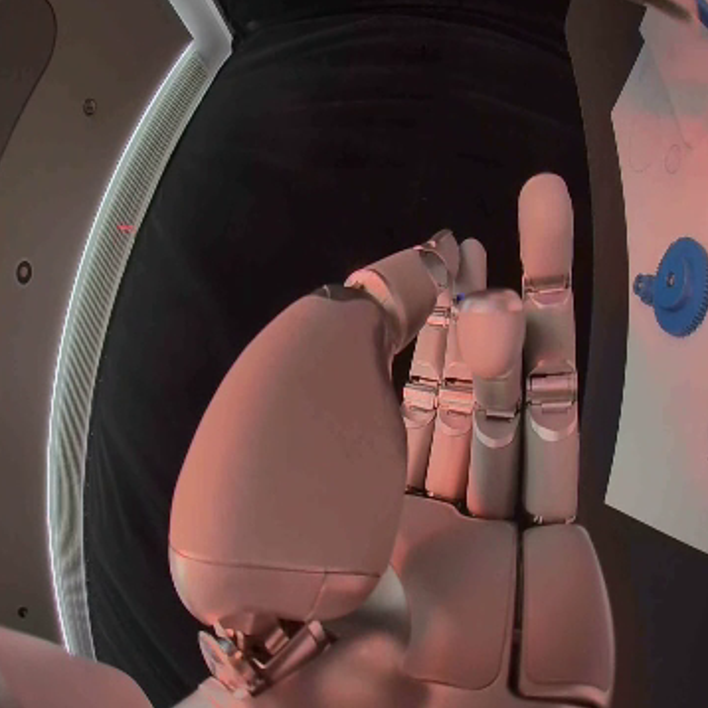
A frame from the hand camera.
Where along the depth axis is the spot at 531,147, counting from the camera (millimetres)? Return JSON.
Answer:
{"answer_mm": 508}
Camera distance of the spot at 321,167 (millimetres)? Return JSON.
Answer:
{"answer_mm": 697}
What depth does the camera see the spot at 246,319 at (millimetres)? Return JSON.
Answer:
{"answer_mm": 717}
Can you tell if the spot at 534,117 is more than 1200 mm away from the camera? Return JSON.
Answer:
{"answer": false}
